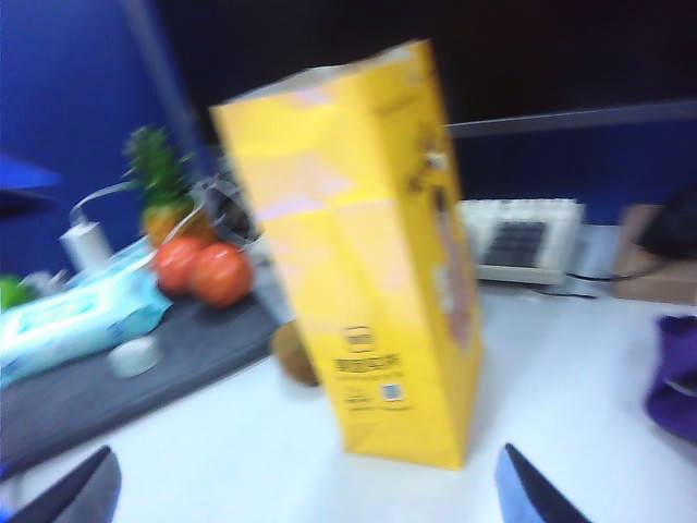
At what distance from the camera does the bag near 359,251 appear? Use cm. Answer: approx. 30 centimeters
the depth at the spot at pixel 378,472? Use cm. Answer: approx. 38 centimeters
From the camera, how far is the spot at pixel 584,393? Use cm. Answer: approx. 40 centimeters
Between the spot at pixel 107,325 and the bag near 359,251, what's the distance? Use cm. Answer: approx. 40 centimeters
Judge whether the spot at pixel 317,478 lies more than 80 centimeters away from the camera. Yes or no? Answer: no
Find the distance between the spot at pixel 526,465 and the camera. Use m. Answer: approx. 0.08 meters
